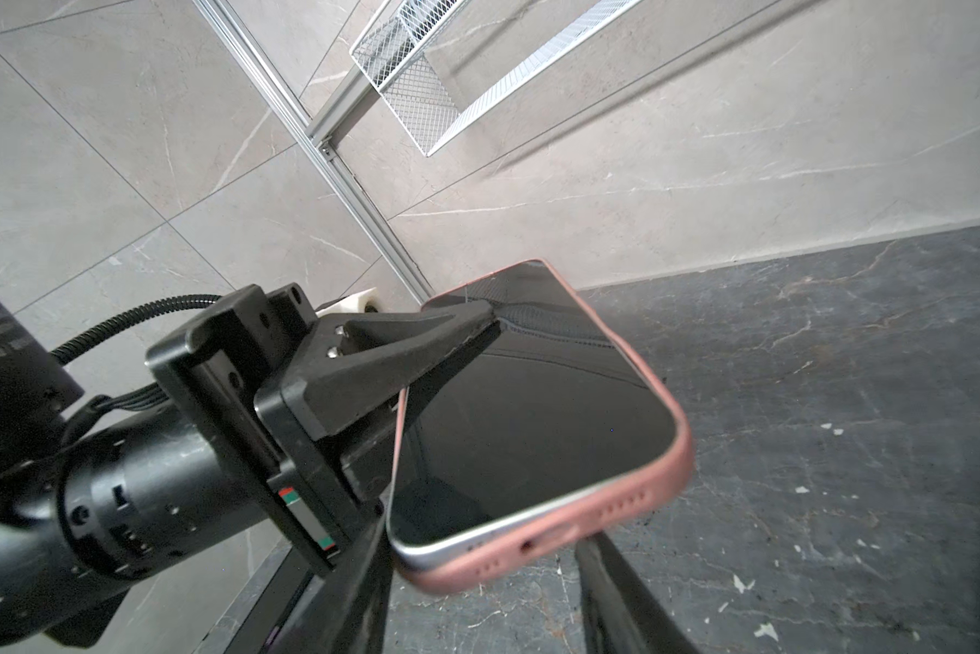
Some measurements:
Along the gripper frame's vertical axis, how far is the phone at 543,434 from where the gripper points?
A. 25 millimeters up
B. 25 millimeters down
A
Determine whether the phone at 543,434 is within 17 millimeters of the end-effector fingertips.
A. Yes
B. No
B
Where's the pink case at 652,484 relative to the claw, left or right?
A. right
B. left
A
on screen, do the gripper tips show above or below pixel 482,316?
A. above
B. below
B
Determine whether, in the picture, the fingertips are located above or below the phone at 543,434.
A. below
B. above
A
